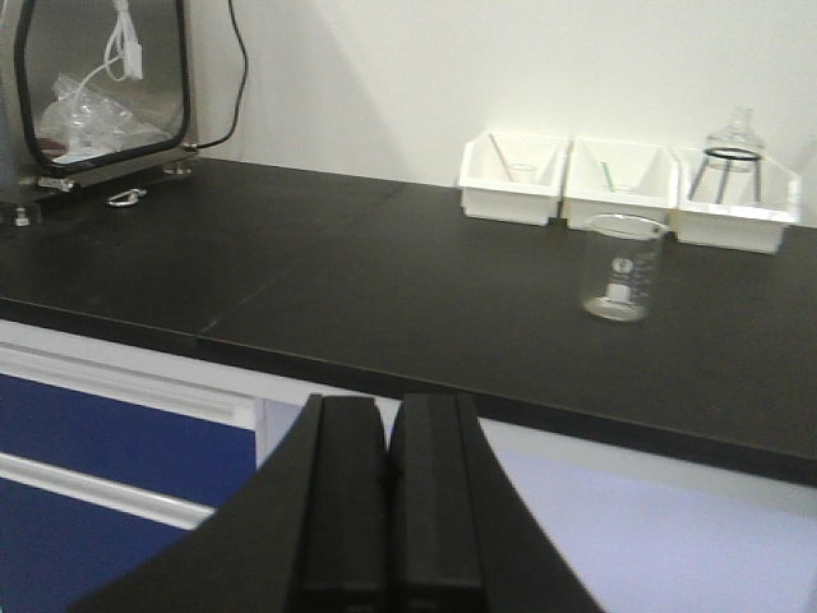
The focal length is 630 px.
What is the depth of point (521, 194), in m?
0.983
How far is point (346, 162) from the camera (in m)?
1.268
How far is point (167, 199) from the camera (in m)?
1.021
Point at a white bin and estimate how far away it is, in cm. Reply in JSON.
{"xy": [614, 178], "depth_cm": 114.4}
